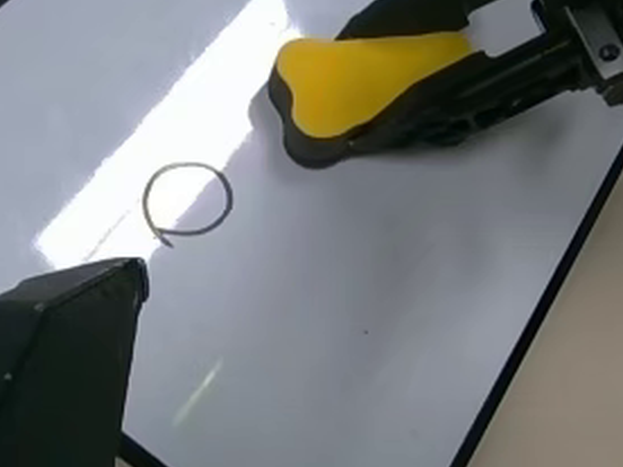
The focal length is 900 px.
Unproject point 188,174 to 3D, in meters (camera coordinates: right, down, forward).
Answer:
(-0.036, -0.017, 0.268)

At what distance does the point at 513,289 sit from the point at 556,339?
0.023 meters

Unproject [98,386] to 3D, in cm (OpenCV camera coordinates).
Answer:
(-2.1, 1.5, 9.0)

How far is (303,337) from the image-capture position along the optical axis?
26.4 centimetres

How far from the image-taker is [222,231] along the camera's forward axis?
0.871 ft

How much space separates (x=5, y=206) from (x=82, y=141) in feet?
0.094

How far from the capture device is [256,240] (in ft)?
0.880

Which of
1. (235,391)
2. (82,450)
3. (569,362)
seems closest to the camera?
(82,450)

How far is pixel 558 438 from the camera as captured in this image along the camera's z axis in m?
0.272

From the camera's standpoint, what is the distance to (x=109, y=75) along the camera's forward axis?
0.881 ft

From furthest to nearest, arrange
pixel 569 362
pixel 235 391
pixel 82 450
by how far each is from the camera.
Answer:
pixel 569 362 → pixel 235 391 → pixel 82 450

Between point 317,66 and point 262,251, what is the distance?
0.059 metres

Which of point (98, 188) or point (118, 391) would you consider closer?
point (118, 391)

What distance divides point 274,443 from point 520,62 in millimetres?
129

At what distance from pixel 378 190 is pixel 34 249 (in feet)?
0.346

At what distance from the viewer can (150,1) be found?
0.281 m

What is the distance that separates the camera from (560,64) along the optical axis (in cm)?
25.3

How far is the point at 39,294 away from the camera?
8.5 centimetres

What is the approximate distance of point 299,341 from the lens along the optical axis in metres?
0.263

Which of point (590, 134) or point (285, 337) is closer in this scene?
point (285, 337)

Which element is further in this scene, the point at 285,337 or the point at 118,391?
the point at 285,337

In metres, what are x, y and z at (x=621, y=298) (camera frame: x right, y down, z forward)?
(0.105, 0.022, 0.298)

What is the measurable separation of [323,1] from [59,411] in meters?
0.245
